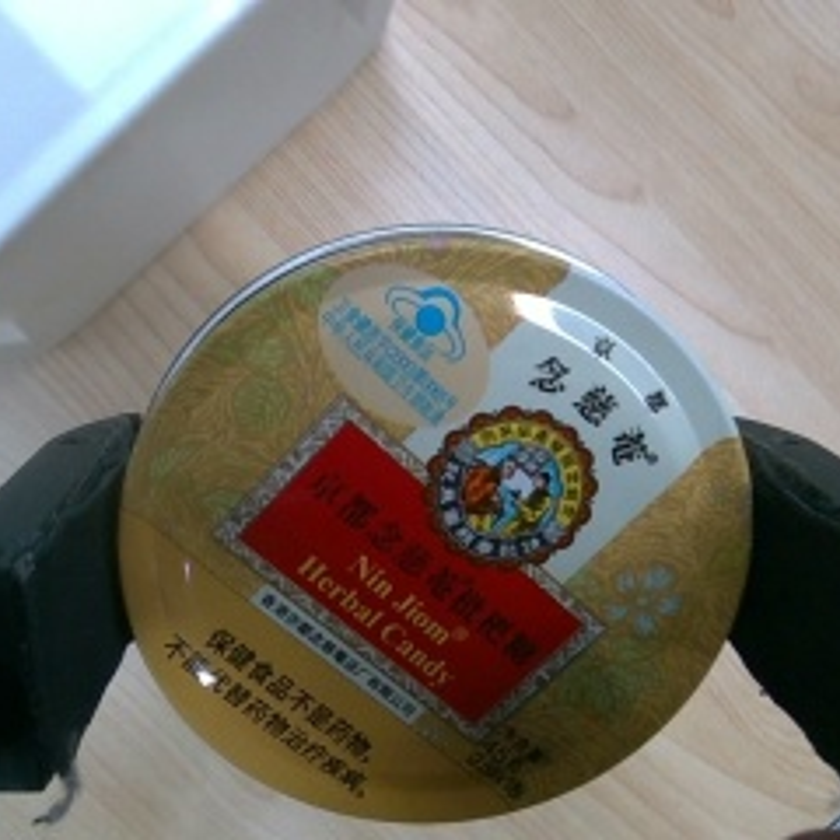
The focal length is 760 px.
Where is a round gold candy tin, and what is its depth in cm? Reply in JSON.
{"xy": [435, 523], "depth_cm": 7.9}
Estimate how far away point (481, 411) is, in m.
0.077
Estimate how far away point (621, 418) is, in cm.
7.8
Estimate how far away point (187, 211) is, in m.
0.210
